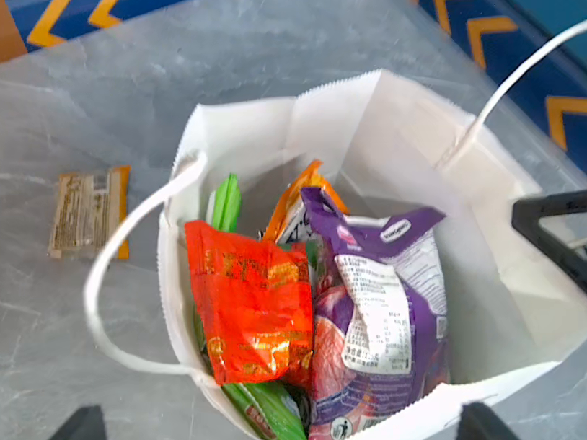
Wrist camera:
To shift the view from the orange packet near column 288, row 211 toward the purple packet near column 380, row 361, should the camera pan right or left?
right
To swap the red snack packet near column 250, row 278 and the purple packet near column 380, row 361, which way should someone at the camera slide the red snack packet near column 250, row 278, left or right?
right
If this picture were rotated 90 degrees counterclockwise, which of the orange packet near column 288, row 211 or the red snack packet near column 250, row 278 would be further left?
the orange packet
